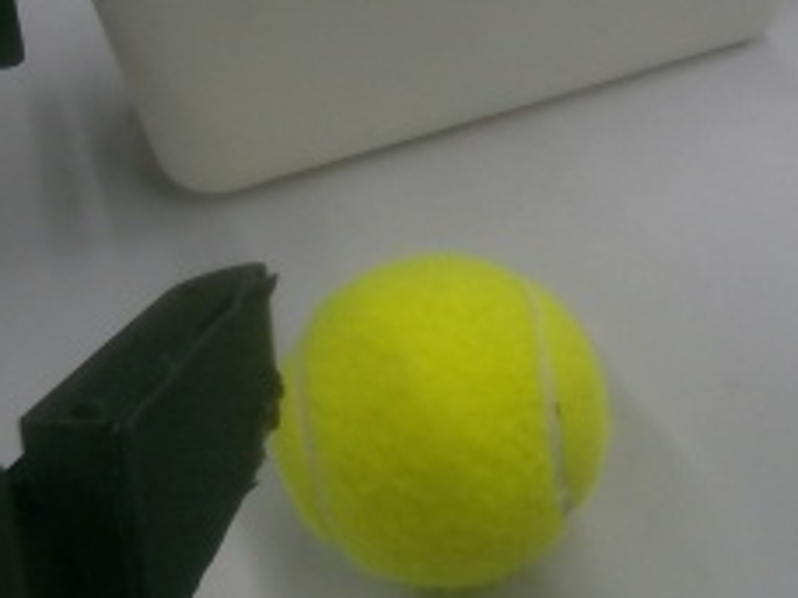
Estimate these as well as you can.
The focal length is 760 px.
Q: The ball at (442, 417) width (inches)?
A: Around 2.3 in.
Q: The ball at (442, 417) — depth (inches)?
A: Around 5.0 in.
